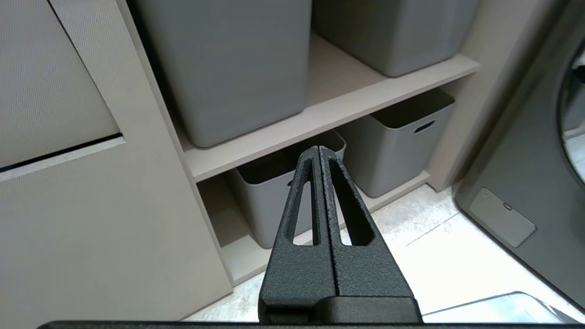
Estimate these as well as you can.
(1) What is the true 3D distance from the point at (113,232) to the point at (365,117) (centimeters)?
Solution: They're about 63 centimeters apart.
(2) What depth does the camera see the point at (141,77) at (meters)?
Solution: Approximately 0.33 meters.
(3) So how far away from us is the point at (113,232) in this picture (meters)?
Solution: The point at (113,232) sits about 0.45 meters away.
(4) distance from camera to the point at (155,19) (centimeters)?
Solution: Roughly 35 centimeters.
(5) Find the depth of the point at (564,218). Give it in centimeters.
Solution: Around 67 centimeters.
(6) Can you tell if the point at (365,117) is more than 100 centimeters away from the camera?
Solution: no
